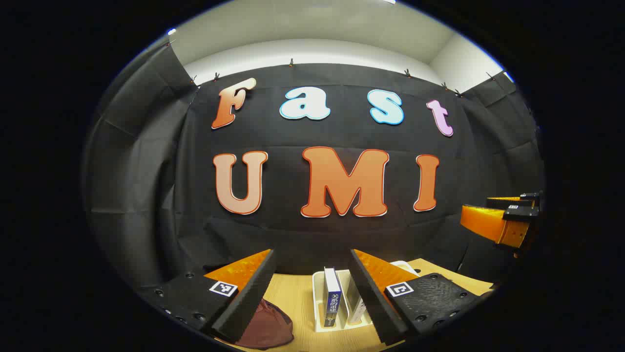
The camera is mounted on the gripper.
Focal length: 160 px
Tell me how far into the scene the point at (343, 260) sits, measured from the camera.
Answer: That's 0.646 meters.
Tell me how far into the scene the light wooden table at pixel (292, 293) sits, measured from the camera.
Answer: That's 0.506 meters.
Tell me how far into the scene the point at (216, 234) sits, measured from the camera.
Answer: That's 0.654 meters.
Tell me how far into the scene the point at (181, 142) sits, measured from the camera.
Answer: That's 0.623 meters.
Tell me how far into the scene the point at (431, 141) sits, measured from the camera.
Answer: That's 0.622 meters.
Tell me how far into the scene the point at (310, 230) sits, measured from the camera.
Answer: That's 0.626 meters.
